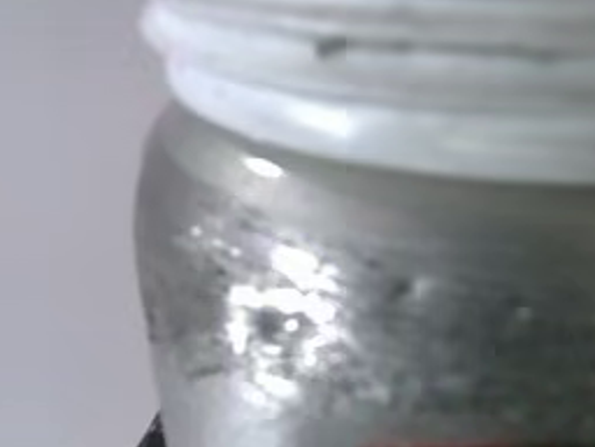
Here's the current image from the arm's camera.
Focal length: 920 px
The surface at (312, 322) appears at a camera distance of 5.3 centimeters.
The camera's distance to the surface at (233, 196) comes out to 5.6 centimeters.
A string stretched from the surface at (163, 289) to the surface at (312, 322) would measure 1.1 centimeters.
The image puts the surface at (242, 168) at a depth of 5.6 centimeters.
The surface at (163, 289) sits 5.9 centimeters from the camera.
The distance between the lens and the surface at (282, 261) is 5.4 centimeters.
